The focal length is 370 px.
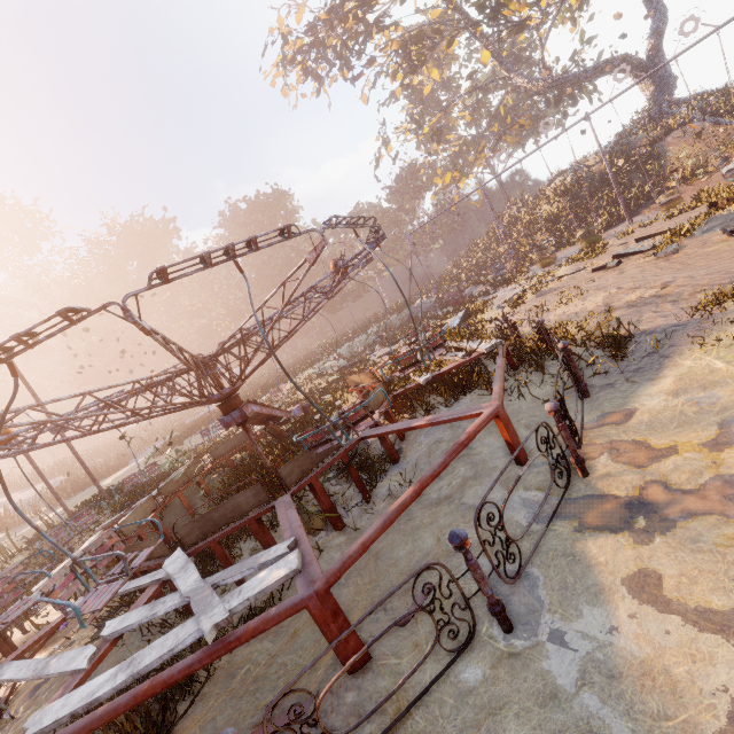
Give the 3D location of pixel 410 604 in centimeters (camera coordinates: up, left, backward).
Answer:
(-253, -46, -391)

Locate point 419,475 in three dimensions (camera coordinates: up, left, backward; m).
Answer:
(-1.91, -0.92, -6.46)

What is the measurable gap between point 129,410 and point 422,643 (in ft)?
18.4

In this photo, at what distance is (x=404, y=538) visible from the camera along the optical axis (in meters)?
4.98

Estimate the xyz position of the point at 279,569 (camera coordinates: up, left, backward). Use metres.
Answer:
(-2.07, 0.90, -3.76)

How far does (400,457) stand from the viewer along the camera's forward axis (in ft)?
23.5

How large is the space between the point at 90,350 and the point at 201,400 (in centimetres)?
5684

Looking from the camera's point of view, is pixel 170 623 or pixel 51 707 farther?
pixel 170 623

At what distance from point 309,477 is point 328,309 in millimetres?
47278

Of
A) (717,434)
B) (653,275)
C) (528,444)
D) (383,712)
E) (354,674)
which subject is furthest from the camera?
(653,275)

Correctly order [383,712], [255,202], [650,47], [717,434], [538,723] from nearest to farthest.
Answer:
[538,723]
[383,712]
[717,434]
[650,47]
[255,202]

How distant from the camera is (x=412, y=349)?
625 cm

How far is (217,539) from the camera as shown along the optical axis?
18.6 ft

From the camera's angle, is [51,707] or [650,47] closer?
[51,707]

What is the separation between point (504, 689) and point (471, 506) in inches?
86.3

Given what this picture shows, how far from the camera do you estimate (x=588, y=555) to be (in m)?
3.30

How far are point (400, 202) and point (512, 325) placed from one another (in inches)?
2201

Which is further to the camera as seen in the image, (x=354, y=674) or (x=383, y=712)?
(x=354, y=674)

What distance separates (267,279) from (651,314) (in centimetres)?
5764

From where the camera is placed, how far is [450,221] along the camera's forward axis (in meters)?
61.3

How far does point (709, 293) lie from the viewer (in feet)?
21.4

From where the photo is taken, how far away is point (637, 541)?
3.20 meters

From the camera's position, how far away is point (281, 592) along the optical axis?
5.47 metres
